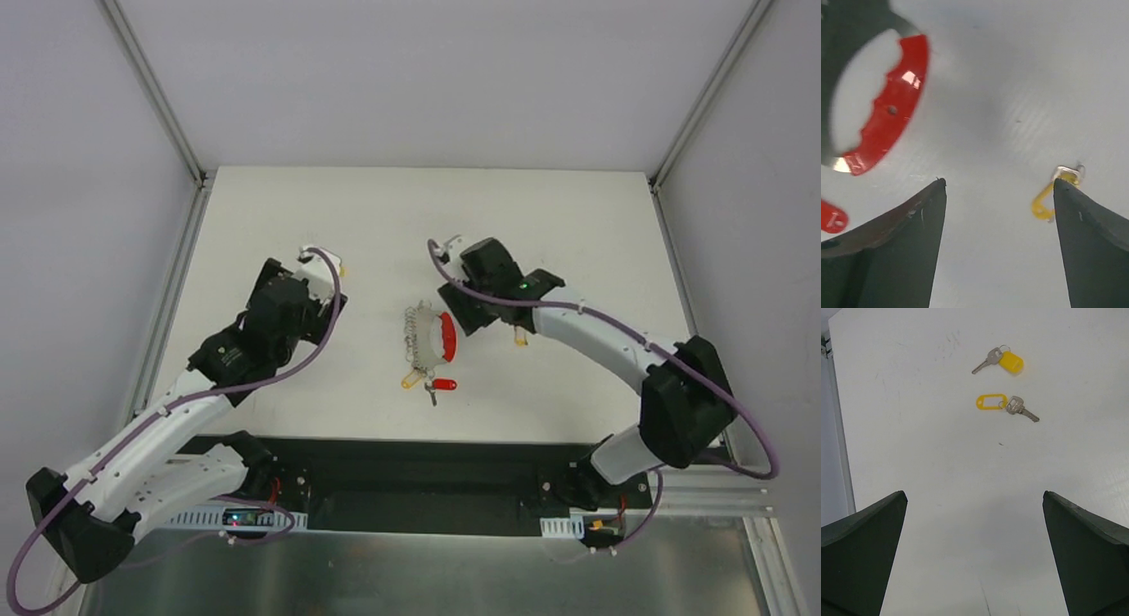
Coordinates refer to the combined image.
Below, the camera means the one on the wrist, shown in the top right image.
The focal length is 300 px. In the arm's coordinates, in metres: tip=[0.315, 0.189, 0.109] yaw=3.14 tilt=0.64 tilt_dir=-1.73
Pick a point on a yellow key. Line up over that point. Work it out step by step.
Yellow key: at (1047, 197)
Where the gripper would land: (986, 142)
Error right in the image ≈ 0.052 m
Error up in the image ≈ -0.051 m
Image right, in the arm's axes = (cos(yaw), sin(yaw)) = (cos(3.14), sin(3.14)) = (-1.000, 0.002)
Image up, in the arm's axes = (-sin(yaw), cos(yaw)) = (-0.002, -1.000)
Move = error right × image right + error up × image up = 0.052 × (-1.000, 0.002) + (-0.051) × (-0.002, -1.000) = (-0.052, 0.051) m
Target = tip + move = (0.315, 0.189) + (-0.052, 0.051) = (0.263, 0.240) m
Distance to move = √((-0.052)² + 0.051²) = 0.073 m
Lined up before moving (within 0.02 m)? 0.073 ≥ 0.02, so no
